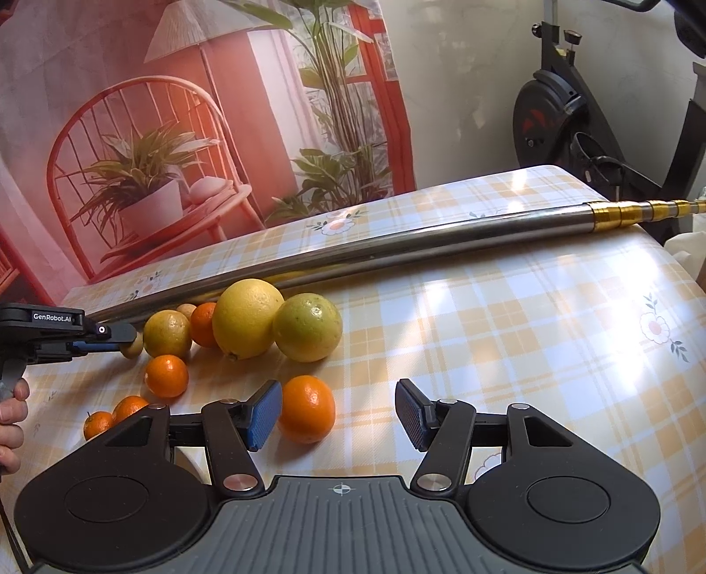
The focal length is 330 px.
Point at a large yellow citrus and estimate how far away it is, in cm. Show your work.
Pixel: (246, 309)
Opposite edges: (235, 357), (255, 279)
Apparent size = √((255 - 235)² + (357 - 279)²) = 81 px
True size ≈ 5.9 cm
Depth = focal length · true size / apparent size = 330 · 5.9 / 81 = 24.0 cm
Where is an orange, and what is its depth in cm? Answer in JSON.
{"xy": [307, 417], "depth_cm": 17.3}
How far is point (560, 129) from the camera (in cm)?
68.9
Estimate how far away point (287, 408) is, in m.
0.177
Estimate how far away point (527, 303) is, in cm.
21.5
